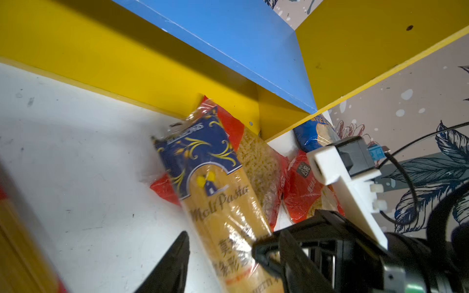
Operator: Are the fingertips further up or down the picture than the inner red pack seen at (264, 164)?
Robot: The fingertips are further down in the picture.
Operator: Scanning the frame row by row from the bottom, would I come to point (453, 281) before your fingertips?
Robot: Yes.
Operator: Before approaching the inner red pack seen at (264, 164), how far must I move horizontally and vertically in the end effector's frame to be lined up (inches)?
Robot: It's 2.4 inches right and 3.2 inches down.
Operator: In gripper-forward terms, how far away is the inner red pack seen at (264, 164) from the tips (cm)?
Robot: Around 19.3 centimeters forward.
